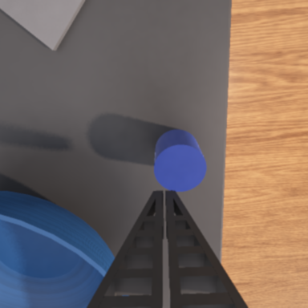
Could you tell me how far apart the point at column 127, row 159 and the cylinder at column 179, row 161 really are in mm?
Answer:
Just about 49 mm.
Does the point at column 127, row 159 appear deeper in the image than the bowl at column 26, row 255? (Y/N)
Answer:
N.
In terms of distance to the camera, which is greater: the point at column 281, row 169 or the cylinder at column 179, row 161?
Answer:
Farther: the point at column 281, row 169
